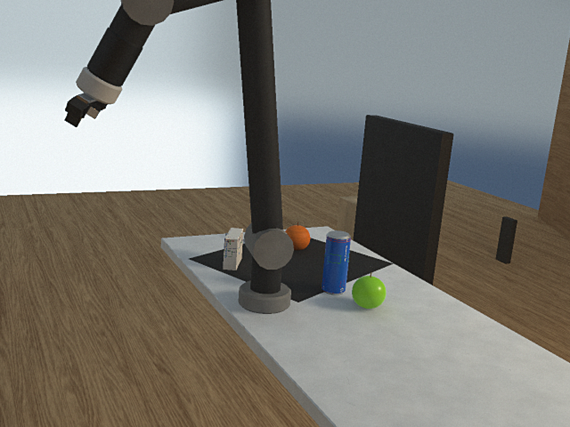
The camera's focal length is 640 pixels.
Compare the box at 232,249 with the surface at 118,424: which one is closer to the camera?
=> the box at 232,249
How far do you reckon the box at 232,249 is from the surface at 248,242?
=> 0.22 m
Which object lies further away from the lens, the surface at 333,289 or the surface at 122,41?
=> the surface at 333,289
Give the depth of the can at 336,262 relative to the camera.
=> 1.37 m
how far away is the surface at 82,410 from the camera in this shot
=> 2.53 m
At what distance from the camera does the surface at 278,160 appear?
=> 1.23 m
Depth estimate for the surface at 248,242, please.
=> 1.28 m
